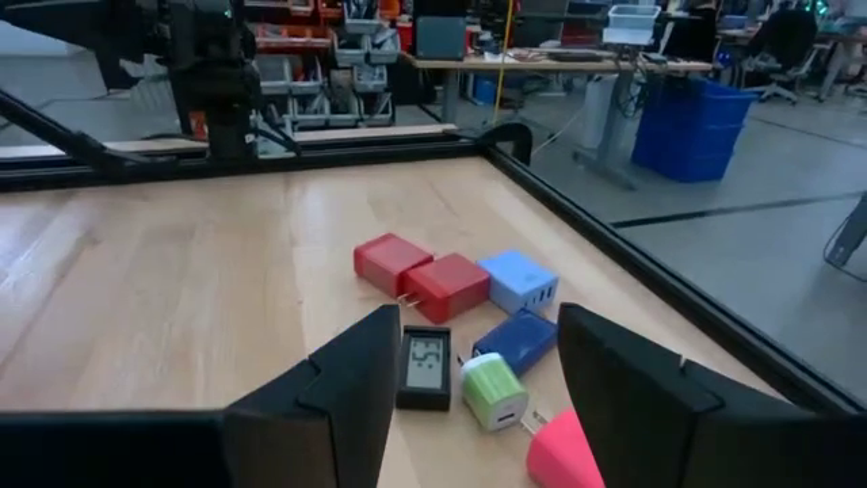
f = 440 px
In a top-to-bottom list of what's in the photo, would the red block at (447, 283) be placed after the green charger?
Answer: No
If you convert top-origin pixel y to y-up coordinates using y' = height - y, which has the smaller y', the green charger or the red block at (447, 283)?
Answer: The green charger
